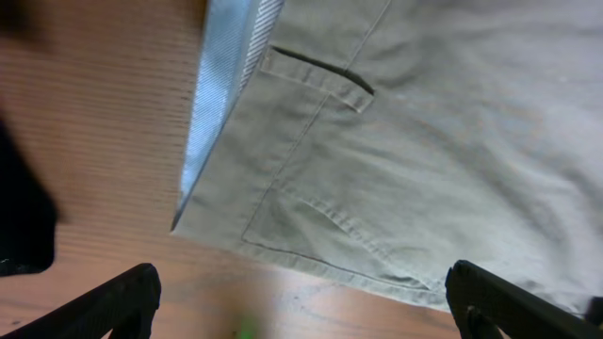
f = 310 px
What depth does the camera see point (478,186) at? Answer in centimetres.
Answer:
18.5cm.
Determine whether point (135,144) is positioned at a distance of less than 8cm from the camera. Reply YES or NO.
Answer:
NO.
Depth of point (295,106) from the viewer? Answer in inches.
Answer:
5.9in.
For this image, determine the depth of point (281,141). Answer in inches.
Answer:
6.4in.
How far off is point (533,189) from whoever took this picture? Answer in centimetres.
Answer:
18.9cm.
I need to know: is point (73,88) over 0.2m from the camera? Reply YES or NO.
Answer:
NO.
